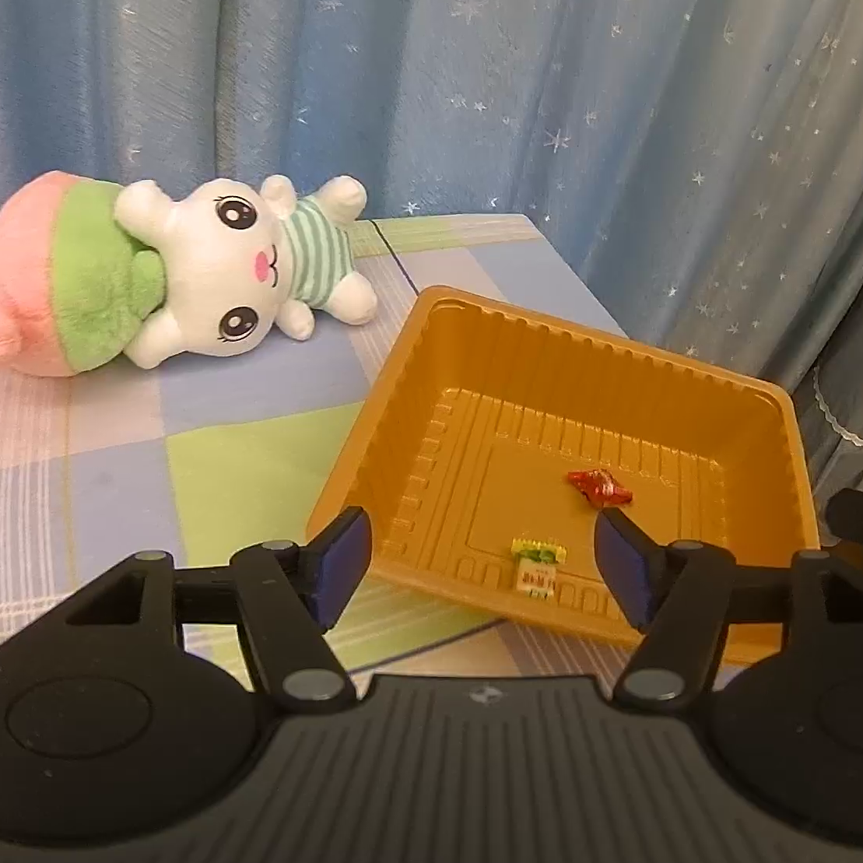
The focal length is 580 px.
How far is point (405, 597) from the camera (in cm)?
29.8
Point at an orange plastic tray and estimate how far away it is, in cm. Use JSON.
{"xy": [773, 403], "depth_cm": 37.8}
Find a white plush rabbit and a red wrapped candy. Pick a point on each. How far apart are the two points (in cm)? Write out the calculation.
White plush rabbit: pixel (232, 275), depth ≈ 35.0 cm
Red wrapped candy: pixel (599, 489), depth ≈ 35.8 cm
Offset in the image plane ≈ 27.3 cm
Depth offset = 35.8 - 35.0 = 0.8 cm
Distance = √(offset in the image plane² + depth offset²) = √(27.3² + 0.8²) = 27.3 cm
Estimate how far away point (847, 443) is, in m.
1.114
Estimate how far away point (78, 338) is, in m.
0.298
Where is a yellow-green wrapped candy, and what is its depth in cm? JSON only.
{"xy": [537, 568], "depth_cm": 31.1}
